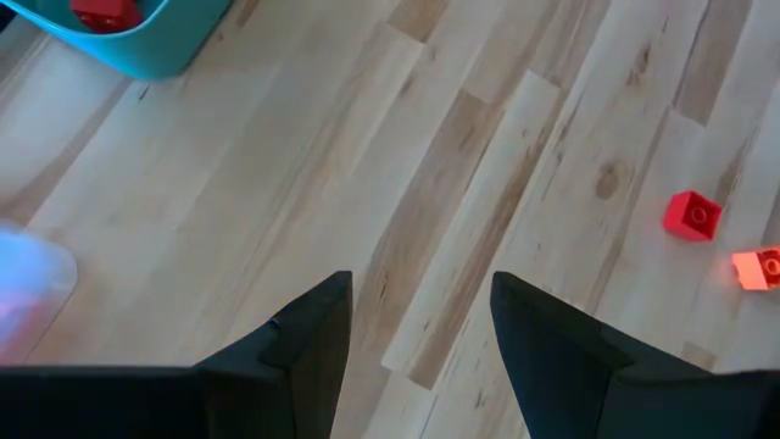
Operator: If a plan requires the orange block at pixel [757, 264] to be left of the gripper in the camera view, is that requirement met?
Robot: no
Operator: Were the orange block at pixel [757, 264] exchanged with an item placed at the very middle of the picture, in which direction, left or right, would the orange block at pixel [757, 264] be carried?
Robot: left
